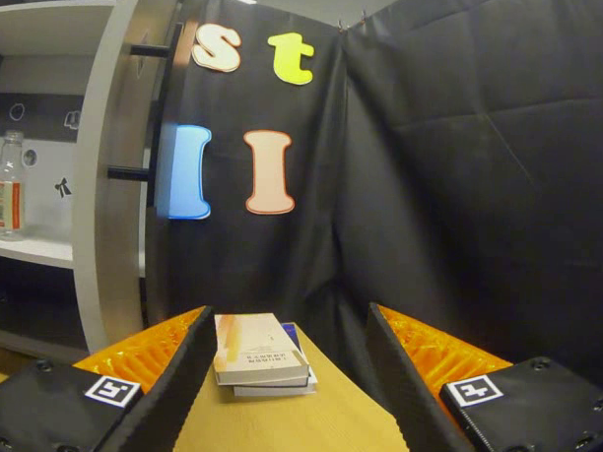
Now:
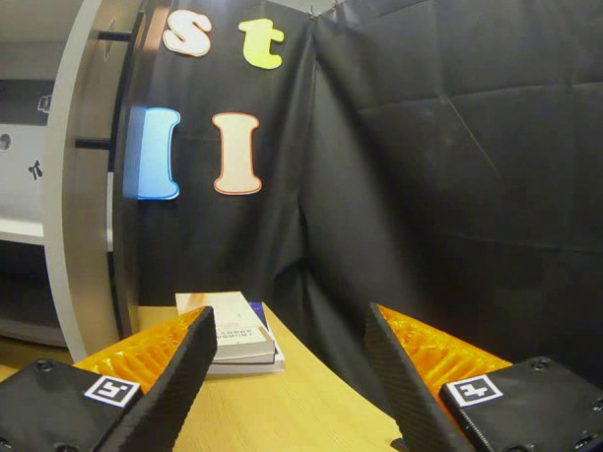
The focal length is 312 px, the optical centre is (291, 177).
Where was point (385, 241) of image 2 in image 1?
[421, 261]
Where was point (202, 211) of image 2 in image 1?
[234, 231]
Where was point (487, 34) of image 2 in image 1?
[522, 47]
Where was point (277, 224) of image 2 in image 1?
[310, 243]
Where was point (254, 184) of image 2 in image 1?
[287, 203]
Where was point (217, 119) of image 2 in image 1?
[248, 137]
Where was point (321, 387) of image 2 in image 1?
[354, 411]
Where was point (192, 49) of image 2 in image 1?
[222, 65]
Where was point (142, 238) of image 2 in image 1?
[173, 259]
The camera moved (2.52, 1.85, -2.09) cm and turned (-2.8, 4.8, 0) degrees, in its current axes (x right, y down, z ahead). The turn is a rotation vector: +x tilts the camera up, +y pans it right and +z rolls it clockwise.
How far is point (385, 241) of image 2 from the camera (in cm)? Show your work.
Same point in image 1: (421, 261)
Lens distortion: too large to triangulate
Estimated depth: about 86.1 cm
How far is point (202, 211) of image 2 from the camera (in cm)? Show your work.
Same point in image 1: (234, 231)
Lens distortion: too large to triangulate
Estimated depth: about 94.6 cm
